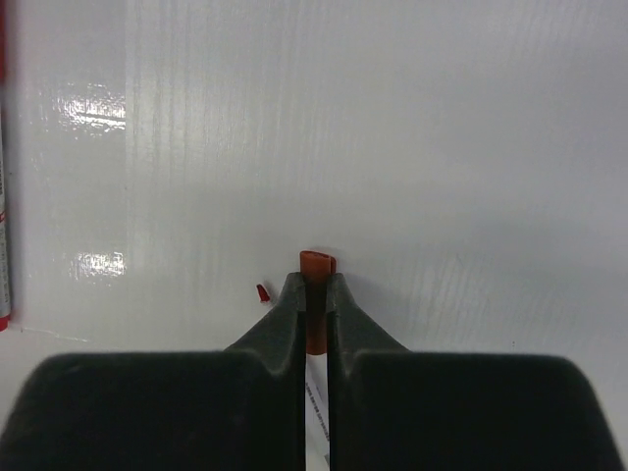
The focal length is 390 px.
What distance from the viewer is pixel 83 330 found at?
0.536 feet

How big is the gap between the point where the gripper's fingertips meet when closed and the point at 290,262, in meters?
0.013

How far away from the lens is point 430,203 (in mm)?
142

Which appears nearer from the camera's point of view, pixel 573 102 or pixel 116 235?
pixel 573 102

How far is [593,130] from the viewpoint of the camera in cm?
13.2

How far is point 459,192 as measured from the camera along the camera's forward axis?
141 millimetres

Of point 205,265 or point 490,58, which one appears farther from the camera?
point 205,265

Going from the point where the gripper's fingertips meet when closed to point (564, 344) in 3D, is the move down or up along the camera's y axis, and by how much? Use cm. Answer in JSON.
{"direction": "down", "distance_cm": 2.7}

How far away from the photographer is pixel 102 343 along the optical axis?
0.165 meters

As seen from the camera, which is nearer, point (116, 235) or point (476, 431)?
point (476, 431)

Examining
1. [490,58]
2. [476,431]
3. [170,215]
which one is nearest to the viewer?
[476,431]

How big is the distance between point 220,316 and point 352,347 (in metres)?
0.094

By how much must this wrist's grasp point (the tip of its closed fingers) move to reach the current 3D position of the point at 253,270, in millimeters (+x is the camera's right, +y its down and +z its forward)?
(-25, -4, 3)

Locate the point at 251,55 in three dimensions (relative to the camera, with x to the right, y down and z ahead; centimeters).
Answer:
(-2.3, -6.3, 13.1)

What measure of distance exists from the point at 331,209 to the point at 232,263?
0.045m

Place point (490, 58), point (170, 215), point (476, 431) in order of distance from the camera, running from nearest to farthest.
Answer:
point (476, 431) → point (490, 58) → point (170, 215)

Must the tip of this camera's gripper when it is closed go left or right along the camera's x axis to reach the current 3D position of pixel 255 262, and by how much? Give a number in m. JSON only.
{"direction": "left", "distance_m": 0.024}

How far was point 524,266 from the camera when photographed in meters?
0.147

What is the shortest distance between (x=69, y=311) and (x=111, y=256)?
34mm

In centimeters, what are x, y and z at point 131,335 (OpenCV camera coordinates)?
(-8.0, 4.0, 16.3)

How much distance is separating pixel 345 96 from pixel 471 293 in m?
0.089

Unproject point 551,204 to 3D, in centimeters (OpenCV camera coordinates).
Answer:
(8.5, -1.3, 14.0)

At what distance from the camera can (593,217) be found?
0.141m

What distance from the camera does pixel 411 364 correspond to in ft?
0.112

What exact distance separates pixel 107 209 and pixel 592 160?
18.0 centimetres

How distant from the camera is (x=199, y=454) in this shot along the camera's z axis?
0.098 ft
